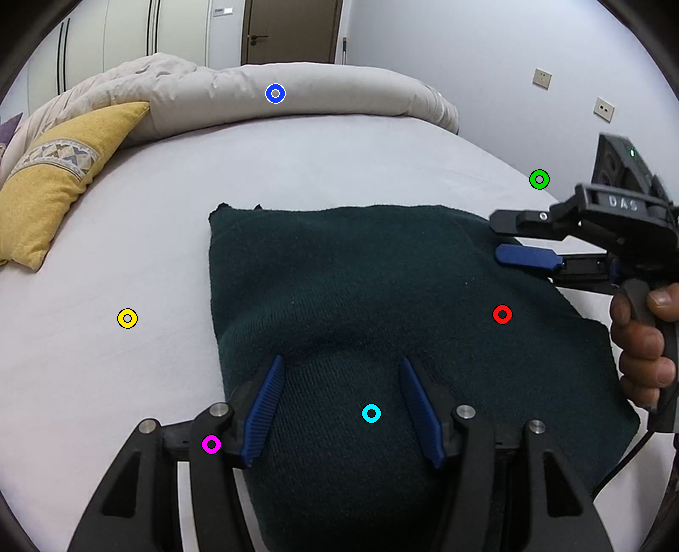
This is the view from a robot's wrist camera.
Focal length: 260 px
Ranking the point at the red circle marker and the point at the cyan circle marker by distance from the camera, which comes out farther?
the point at the red circle marker
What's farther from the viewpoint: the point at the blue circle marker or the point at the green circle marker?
the point at the green circle marker
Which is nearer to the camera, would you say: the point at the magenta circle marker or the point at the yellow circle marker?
the point at the magenta circle marker
